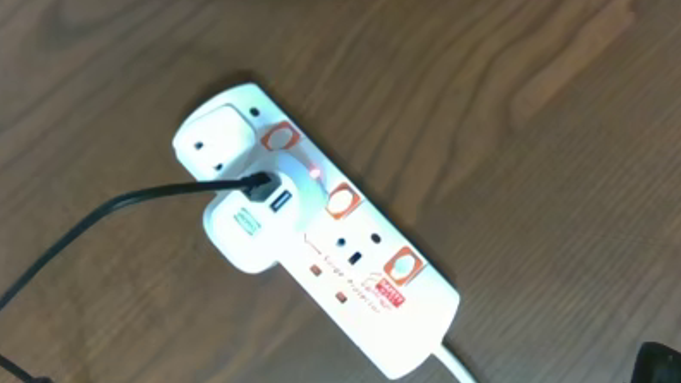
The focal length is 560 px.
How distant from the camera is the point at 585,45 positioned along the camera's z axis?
1.186 ft

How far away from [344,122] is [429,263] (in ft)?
0.350

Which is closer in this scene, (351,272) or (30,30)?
(351,272)

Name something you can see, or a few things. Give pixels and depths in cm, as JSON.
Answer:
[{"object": "socket", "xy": [356, 263], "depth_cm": 33.6}, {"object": "white strip", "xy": [325, 246], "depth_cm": 33.8}]

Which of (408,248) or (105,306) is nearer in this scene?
(408,248)

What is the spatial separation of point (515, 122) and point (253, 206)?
17.6cm

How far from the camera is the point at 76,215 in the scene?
0.381 metres

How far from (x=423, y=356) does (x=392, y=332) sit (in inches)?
0.92

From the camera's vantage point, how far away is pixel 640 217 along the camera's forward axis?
348mm

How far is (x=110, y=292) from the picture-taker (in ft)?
1.227

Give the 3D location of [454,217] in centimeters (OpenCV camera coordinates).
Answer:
(7.3, 1.7, 35.8)

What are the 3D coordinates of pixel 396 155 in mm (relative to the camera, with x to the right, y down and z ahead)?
(36, -23, 365)

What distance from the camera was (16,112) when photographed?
39.2 centimetres

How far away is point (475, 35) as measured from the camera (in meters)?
0.368

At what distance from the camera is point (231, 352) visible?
362 millimetres

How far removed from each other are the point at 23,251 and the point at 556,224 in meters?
0.359

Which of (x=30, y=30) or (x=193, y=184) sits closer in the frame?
(x=193, y=184)

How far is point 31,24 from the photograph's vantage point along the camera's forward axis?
39.6cm
